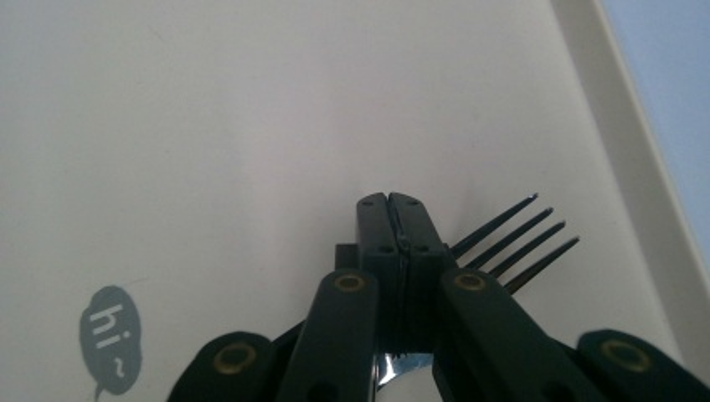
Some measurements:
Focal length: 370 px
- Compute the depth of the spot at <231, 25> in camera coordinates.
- The depth of the spot at <231, 25> is 13.5 centimetres.
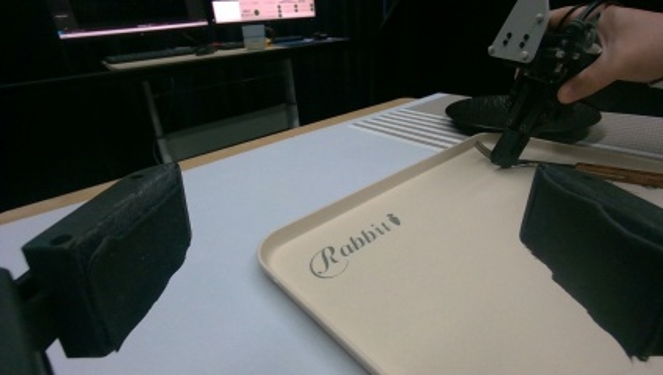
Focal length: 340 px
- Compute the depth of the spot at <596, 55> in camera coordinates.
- The depth of the spot at <596, 55> is 30.4 centimetres.
